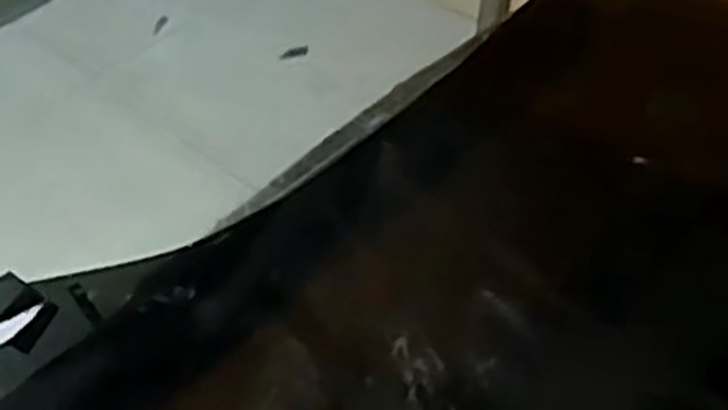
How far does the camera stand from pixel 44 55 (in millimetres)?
2063

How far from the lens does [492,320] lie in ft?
3.72

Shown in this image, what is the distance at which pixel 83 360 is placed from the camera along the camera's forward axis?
1.04 m

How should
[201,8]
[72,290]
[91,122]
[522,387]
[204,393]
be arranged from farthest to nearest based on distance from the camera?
[201,8] > [91,122] > [72,290] > [522,387] > [204,393]

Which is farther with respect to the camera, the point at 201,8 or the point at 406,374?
the point at 201,8

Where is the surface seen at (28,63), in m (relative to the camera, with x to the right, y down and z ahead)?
(-0.748, -0.318, 2.051)

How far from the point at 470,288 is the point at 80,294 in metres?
0.82

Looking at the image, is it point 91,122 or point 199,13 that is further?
point 199,13

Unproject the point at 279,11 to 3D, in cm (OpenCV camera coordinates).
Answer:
(-22.1, -49.9, 245.4)

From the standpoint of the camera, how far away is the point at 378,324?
1127 millimetres

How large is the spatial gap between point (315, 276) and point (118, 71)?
1194 millimetres

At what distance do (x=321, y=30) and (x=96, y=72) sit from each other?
0.64 m

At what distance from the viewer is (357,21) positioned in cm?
249.6

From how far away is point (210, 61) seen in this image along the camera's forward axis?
2.42 metres

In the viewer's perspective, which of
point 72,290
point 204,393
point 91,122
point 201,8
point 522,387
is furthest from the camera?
point 201,8

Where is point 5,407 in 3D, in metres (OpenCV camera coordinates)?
(-0.388, 0.220, 0.989)

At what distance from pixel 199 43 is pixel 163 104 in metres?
0.28

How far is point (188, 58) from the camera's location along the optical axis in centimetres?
239.0

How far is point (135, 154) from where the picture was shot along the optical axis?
7.125 feet

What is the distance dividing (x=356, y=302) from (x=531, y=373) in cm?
21.1

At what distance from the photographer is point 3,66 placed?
6.653ft

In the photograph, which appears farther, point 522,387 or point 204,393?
point 522,387

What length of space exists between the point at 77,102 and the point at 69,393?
1.27 metres
